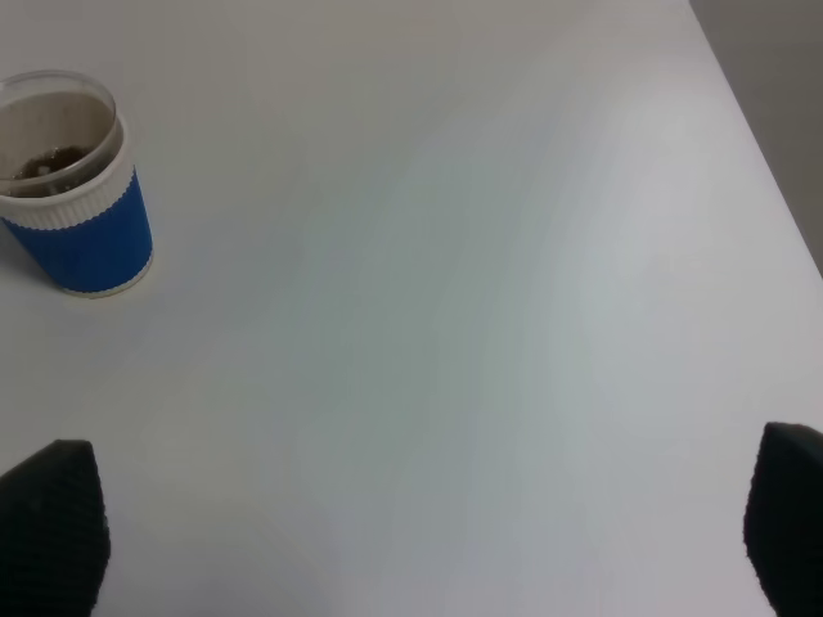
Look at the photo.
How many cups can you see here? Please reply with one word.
One
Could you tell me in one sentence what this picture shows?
A mostly empty white tabletop with a blue and white cup near the left edge, and two dark gripper fingers reaching in at the lower corners.
Along the viewing direction, how far away is the blue-banded cup at (70,180)? Give it in inches.
Looking through the camera, the blue-banded cup at (70,180) is about 14 inches away.
Please say whether the blue-banded cup at (70,180) lies to the right of the robot's hand.
Nope
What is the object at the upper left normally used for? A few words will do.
Holding drinks
